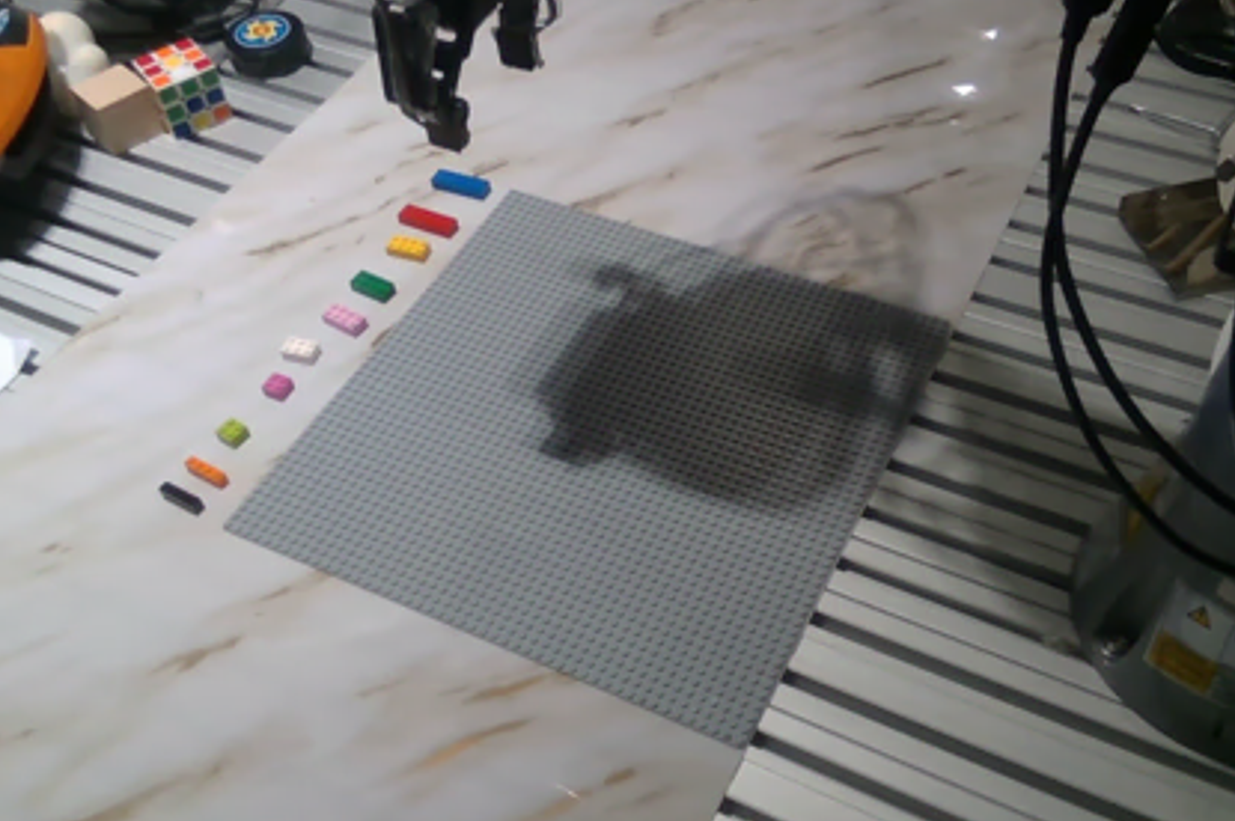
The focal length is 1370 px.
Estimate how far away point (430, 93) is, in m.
0.758
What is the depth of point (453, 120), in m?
0.793
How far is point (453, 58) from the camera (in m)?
0.766
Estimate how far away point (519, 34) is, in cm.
84.8
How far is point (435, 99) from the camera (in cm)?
77.6
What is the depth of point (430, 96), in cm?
75.9
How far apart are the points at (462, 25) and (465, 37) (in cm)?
0.7
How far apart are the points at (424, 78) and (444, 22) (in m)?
0.036
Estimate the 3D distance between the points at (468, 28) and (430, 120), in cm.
5.9
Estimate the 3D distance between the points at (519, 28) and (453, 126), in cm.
9.1
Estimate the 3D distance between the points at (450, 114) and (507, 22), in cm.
9.2
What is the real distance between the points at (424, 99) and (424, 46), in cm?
3.1
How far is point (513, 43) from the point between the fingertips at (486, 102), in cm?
4.5
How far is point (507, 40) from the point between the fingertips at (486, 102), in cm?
4.6
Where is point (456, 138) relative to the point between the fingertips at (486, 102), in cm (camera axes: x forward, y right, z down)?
-3.9, -1.2, 2.9
